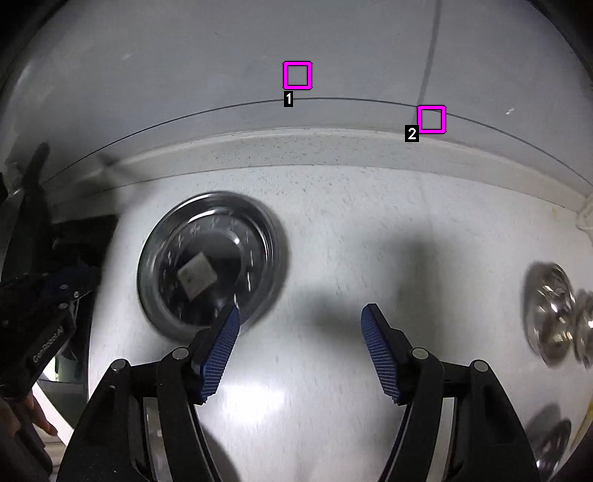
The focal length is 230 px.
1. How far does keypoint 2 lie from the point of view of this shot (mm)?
217 mm
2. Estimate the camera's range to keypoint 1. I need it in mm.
196 mm
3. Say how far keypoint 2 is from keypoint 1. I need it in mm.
175 mm
